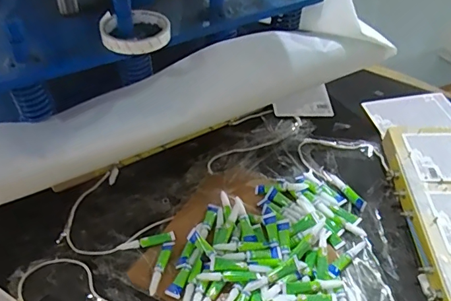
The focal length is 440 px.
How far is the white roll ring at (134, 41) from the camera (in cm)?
57.7
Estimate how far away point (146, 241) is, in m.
0.63
